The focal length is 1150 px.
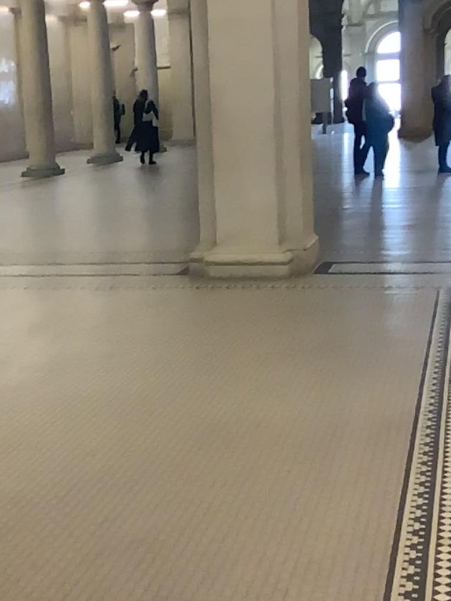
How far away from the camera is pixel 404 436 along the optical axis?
5.02m

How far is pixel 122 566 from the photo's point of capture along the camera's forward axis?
3.82 meters

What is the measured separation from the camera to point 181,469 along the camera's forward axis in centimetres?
472

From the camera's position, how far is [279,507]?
169 inches

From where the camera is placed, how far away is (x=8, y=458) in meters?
4.87

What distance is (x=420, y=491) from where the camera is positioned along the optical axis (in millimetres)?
4392
